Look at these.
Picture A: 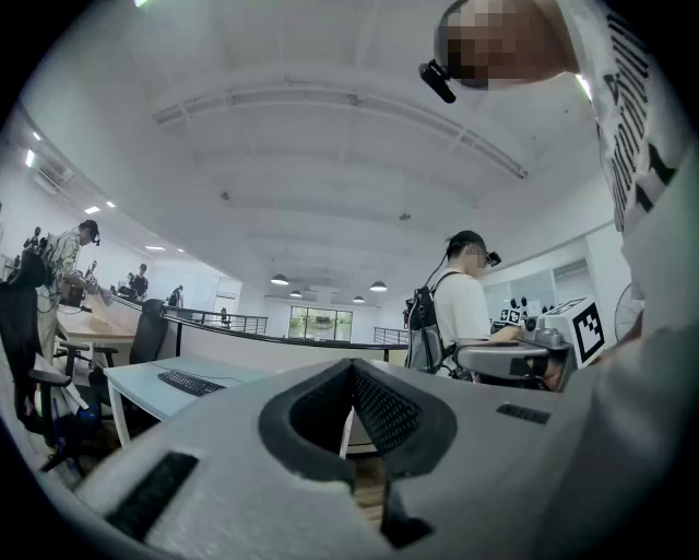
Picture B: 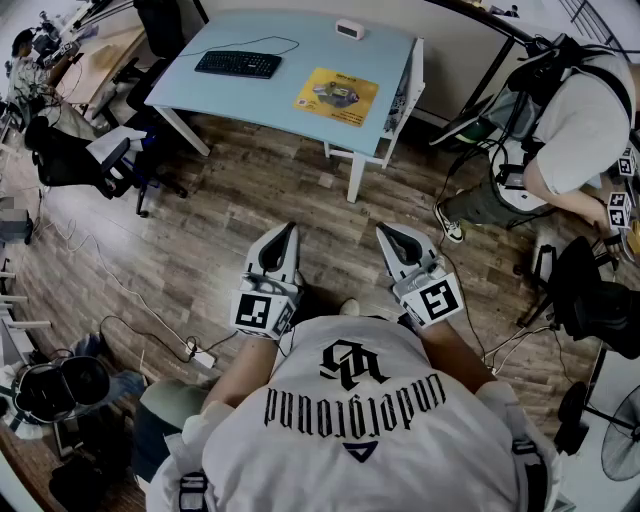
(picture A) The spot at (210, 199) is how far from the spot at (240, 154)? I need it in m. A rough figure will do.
The distance is about 1.4 metres.
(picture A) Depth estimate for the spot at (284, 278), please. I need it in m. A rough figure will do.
It's 4.7 metres away.
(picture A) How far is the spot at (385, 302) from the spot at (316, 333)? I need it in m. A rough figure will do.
roughly 3.3 metres
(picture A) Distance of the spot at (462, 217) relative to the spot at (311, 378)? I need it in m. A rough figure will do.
Roughly 4.4 metres in a straight line.
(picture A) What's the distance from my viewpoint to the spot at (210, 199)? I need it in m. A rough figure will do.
Somewhere near 2.8 metres.
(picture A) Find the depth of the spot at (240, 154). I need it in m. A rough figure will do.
Depth: 2.1 metres.
